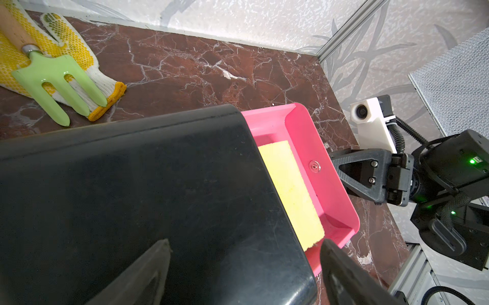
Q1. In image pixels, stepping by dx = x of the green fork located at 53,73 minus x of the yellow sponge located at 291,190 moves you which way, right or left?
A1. left

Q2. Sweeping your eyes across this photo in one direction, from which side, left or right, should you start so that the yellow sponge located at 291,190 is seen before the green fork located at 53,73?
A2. right

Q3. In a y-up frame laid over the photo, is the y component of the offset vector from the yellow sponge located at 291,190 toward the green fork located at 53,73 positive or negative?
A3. positive

